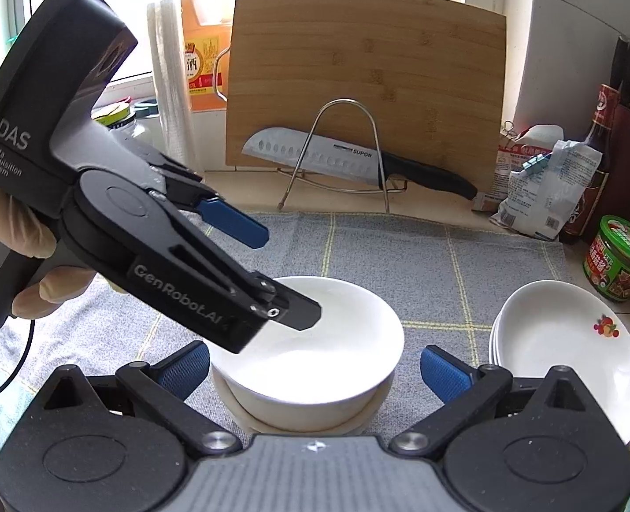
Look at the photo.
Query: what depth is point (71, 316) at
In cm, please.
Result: Maybe 28.5 cm.
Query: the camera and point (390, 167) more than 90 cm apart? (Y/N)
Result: N
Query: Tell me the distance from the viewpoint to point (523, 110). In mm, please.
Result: Estimated at 387 mm.
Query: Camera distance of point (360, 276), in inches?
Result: 13.4 in or so.
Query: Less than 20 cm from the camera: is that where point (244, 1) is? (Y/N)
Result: N
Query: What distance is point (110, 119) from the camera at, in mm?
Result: About 382 mm from the camera.
